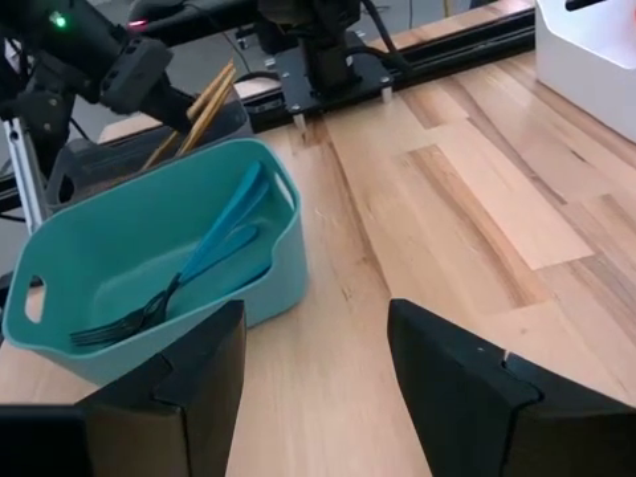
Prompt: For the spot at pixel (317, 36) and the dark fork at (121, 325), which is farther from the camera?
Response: The spot at pixel (317, 36).

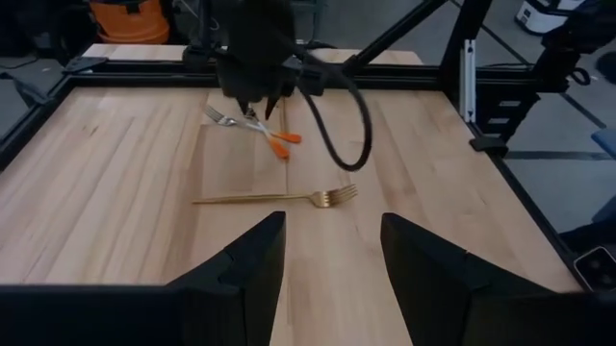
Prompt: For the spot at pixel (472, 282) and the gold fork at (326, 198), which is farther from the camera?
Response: The gold fork at (326, 198).

